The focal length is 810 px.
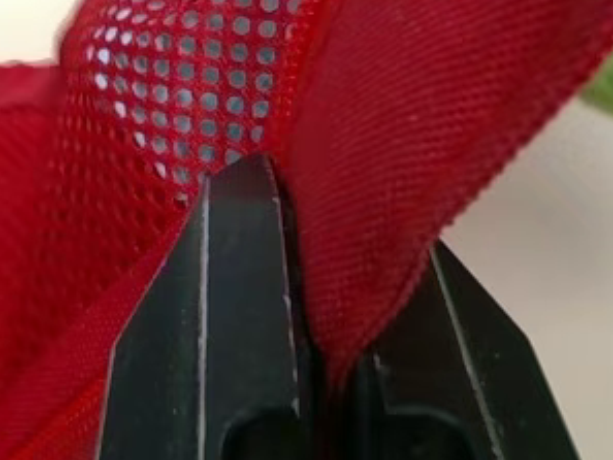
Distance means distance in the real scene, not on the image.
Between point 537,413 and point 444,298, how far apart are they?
11 millimetres

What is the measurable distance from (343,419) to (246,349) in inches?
0.41

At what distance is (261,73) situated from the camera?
11.4 cm

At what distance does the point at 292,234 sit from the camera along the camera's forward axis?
0.072 m

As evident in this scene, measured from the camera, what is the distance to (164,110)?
121mm

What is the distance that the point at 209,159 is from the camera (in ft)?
0.383

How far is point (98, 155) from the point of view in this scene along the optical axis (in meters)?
0.128

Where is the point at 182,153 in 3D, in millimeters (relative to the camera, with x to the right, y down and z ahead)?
(-19, -11, 119)

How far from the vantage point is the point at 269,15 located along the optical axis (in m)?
0.114

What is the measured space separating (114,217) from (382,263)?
2.77 inches

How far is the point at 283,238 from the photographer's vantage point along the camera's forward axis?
70 mm

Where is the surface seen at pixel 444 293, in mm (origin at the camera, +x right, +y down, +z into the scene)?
(11, 5, 68)

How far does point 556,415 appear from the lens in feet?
0.209

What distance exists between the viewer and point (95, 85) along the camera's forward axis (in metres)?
0.129

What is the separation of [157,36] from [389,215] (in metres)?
0.071

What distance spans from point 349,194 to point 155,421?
0.024m

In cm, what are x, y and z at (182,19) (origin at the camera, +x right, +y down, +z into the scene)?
(-1.9, -3.2, 12.0)
